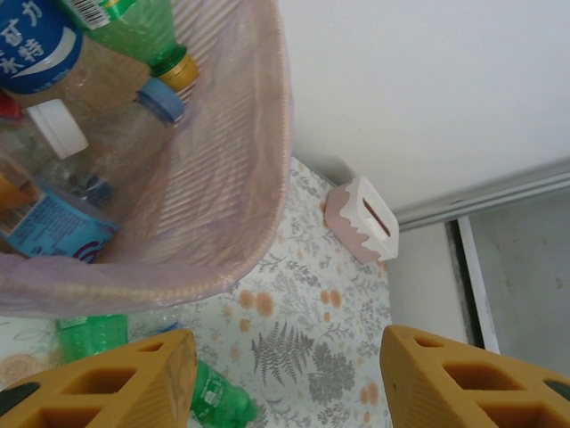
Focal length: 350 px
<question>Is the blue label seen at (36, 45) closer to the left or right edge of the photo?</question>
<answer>Left</answer>
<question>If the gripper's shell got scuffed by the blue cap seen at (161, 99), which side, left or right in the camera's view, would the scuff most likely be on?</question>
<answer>Left</answer>
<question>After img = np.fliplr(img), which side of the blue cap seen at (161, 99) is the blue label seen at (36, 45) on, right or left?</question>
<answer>Right</answer>
